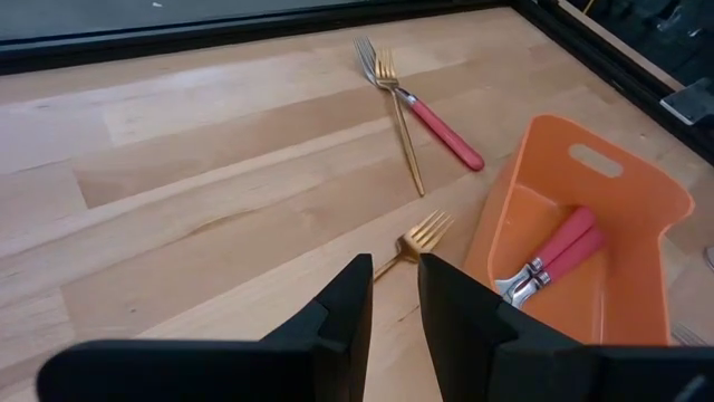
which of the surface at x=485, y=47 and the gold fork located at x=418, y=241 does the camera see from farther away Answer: the surface at x=485, y=47
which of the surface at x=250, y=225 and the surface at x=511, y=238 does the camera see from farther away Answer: the surface at x=511, y=238
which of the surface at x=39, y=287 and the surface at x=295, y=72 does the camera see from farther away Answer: the surface at x=295, y=72
